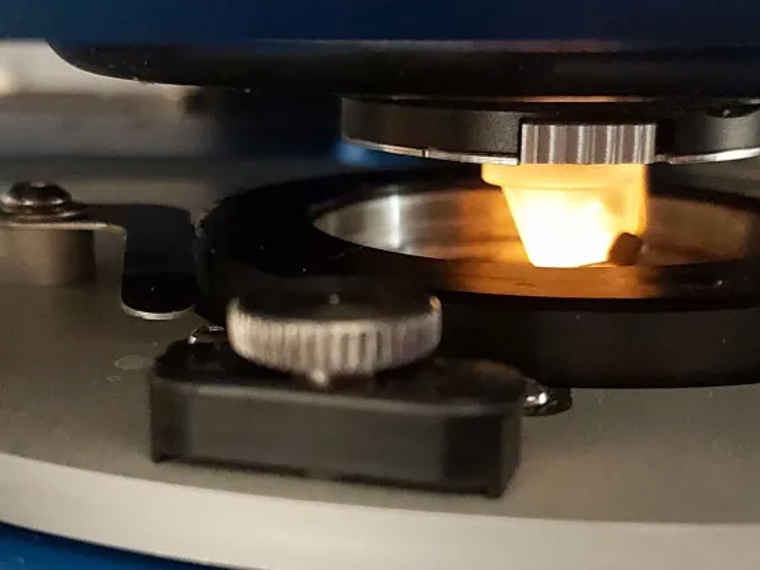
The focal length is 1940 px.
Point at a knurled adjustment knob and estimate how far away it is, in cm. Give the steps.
Location: (335, 332)
Opposite edges: (227, 332), (439, 329)
Apparent span = √((439 - 227)² + (332 - 329)²) = 212 px
Actual span ≈ 1.3 cm
Distance = focal length · actual span / apparent span = 1940 · 1.3 / 212 = 11.9 cm
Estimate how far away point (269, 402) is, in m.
0.118
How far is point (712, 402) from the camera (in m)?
0.132
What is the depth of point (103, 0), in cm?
12.4
